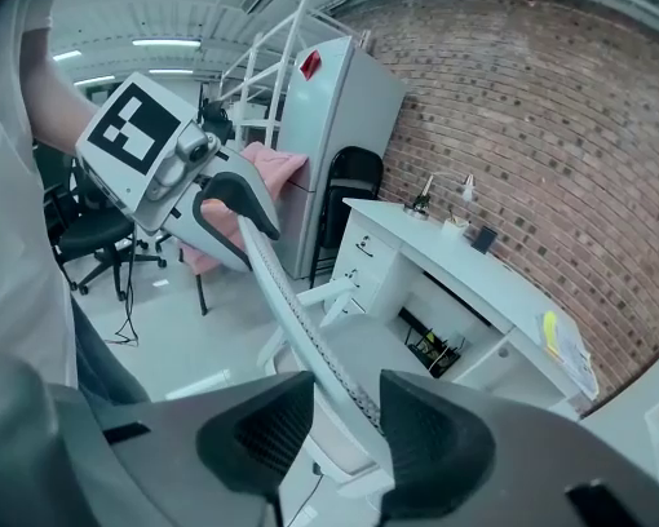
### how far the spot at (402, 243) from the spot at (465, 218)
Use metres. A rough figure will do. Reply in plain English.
Just about 0.59 metres.

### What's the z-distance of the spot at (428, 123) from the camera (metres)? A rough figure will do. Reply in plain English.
Looks like 1.02 metres.

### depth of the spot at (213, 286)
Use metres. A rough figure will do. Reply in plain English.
Close to 1.24 metres.

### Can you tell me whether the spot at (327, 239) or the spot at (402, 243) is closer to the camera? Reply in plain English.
The spot at (402, 243) is nearer the lens.

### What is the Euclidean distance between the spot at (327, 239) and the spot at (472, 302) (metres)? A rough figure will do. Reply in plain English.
Around 0.90 metres, point to point.

